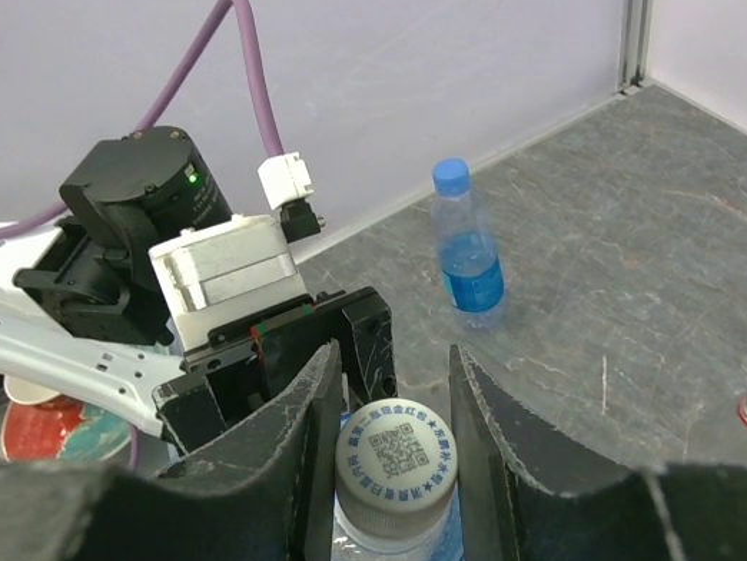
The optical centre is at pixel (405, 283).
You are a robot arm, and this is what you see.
Input: Estimate the camera-relative 3D coordinates of the bottle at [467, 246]. Units: centimetres. Axes: x right, y down, z forward.
Output: [6.0, -3.5, 54.7]
